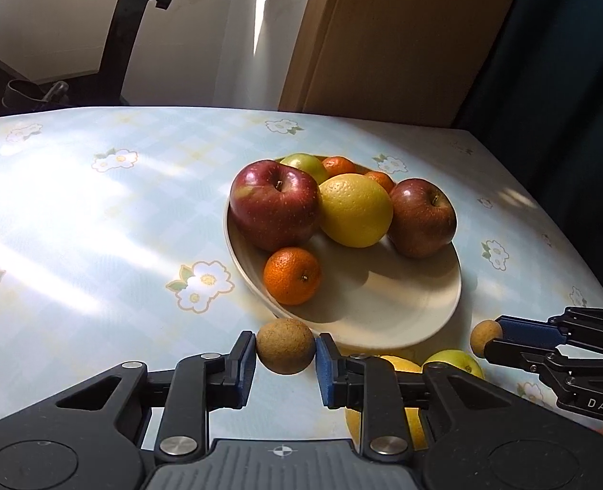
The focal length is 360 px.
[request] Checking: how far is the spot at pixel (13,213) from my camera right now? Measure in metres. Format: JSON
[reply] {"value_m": 0.230}
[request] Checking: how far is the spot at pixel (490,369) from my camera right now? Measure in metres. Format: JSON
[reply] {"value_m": 0.257}
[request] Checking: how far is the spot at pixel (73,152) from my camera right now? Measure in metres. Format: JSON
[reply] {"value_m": 0.298}
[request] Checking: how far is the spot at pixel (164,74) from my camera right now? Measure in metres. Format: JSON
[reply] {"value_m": 0.921}
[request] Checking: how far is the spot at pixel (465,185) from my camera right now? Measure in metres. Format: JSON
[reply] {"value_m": 0.449}
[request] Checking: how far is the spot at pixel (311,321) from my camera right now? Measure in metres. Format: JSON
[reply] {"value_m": 0.242}
